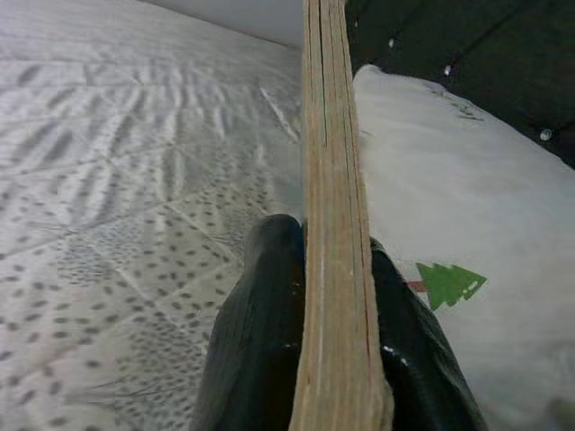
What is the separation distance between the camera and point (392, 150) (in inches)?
16.10

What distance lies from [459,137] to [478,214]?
0.127 meters

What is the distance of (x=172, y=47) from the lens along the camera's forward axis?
34.51 inches

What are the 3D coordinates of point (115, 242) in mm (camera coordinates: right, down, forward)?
(-158, 27, 329)

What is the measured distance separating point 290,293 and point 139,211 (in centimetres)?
34.7

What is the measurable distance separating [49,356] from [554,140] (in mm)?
656

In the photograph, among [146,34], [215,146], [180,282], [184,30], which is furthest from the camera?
[184,30]

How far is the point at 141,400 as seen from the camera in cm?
23.4

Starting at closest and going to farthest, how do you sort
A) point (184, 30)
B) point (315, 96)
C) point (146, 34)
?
point (315, 96), point (146, 34), point (184, 30)

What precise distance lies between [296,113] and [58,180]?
0.519 m

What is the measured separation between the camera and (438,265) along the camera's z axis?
0.292 meters

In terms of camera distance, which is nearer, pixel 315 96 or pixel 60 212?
pixel 315 96

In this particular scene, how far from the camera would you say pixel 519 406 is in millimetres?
242

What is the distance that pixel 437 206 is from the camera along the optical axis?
0.333 metres

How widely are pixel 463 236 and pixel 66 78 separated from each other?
60.0 centimetres

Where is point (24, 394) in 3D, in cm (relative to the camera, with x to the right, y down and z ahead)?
(-15.7, 10.8, 21.6)

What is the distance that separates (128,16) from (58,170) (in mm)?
784

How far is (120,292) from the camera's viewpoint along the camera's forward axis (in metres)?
0.289

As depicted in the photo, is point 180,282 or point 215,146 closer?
point 180,282

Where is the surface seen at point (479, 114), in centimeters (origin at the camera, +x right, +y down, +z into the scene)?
(24.3, -12.7, 46.6)

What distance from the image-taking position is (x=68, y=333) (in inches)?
9.87

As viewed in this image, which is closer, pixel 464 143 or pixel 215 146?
pixel 464 143

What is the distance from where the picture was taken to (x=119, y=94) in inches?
22.75
